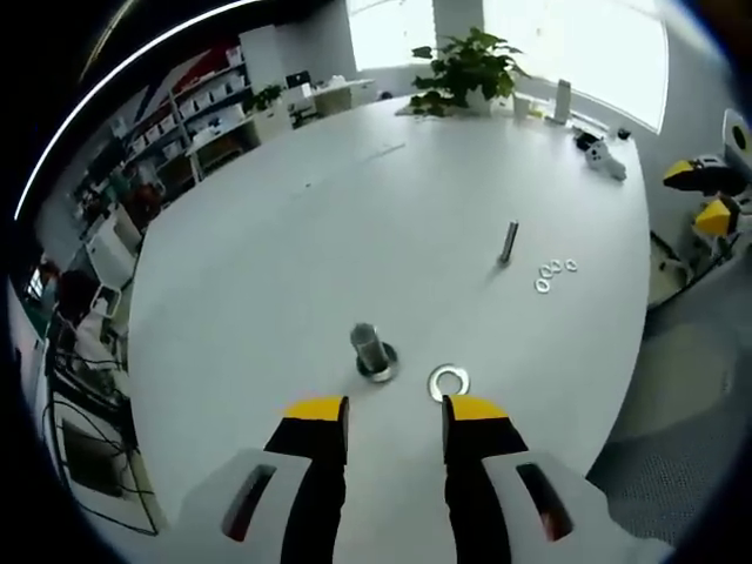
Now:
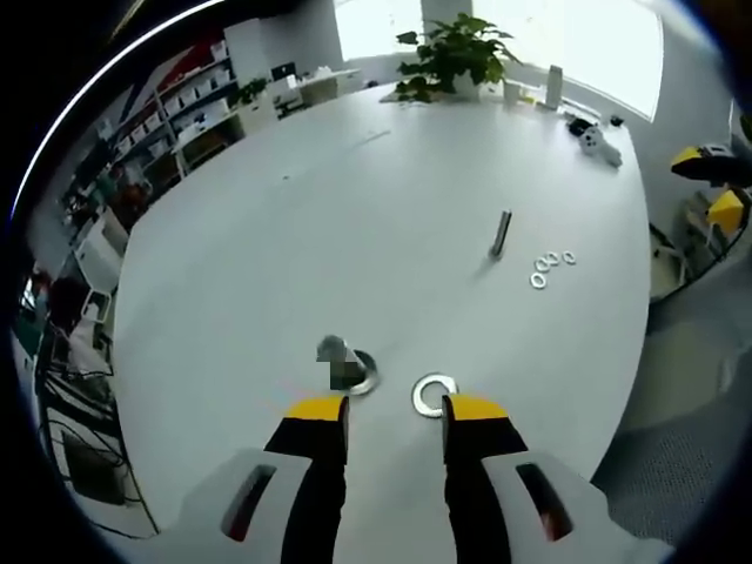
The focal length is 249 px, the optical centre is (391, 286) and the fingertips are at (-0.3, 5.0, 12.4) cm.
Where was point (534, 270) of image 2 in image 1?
[538, 276]
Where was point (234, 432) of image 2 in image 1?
[247, 426]
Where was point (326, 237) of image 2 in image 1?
[345, 243]
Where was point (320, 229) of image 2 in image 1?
[339, 235]
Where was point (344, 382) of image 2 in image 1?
[371, 367]
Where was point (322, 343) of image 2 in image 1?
[354, 330]
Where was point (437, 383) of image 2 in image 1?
[451, 373]
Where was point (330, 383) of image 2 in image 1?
[357, 368]
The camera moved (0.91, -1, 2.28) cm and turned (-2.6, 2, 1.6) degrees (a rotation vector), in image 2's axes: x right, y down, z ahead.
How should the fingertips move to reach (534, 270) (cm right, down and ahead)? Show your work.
Match in image 1: (538, 276)
Lens distortion: too large to triangulate
Depth ≈ 23.6 cm
Right of the camera ≈ 15.2 cm
Down from the camera ≈ -1.7 cm
Offset = (right, down, depth) − fingertips = (15.2, -1.7, 23.6) − (-0.3, 5.0, 12.4) = (15.5, -6.7, 11.2) cm
Would closing now pinch that exact spot? no
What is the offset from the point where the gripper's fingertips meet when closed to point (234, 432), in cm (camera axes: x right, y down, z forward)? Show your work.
Match in image 1: (247, 426)
Lens distortion: too large to triangulate
Depth ≈ 16.7 cm
Right of the camera ≈ -14.7 cm
Down from the camera ≈ 13.6 cm
Offset = (right, down, depth) − fingertips = (-14.7, 13.6, 16.7) − (-0.3, 5.0, 12.4) = (-14.4, 8.6, 4.3) cm
Would closing now pinch that exact spot? no
